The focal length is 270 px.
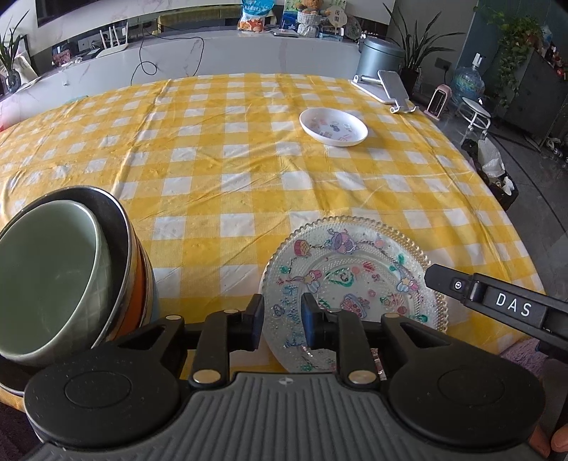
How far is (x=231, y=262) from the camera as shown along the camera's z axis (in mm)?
208

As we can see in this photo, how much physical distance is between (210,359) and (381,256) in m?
0.179

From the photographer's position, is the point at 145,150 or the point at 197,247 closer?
the point at 197,247

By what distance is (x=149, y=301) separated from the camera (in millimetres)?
118

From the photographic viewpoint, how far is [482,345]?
0.585 feet

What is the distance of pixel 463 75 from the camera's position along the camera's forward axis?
143.3 cm

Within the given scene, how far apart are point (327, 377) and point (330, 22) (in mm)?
1747

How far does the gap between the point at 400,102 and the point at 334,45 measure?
1154 mm

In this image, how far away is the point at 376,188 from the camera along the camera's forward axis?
282mm

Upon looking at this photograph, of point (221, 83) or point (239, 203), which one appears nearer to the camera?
point (239, 203)

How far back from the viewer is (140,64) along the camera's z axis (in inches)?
41.60

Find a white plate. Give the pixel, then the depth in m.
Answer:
(269, 340), 0.161 m

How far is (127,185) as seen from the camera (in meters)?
0.247

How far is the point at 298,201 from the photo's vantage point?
255 millimetres

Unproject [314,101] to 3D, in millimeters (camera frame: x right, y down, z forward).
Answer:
(50, -225, 400)

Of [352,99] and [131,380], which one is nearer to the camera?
[131,380]

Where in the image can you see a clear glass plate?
(354,272)

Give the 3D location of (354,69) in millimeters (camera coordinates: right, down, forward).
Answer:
(424, -1020, 1339)

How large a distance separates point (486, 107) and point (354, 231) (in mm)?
2064
